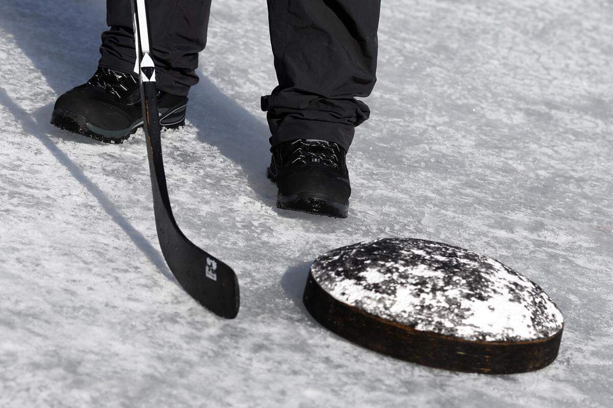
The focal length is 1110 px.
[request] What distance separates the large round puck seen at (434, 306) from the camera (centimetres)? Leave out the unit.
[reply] 156.9
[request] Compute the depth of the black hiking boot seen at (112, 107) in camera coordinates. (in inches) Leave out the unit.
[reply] 82.3
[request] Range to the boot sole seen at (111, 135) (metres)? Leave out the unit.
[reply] 2.099
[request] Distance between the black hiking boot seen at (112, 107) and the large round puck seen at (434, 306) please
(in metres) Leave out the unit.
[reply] 0.824
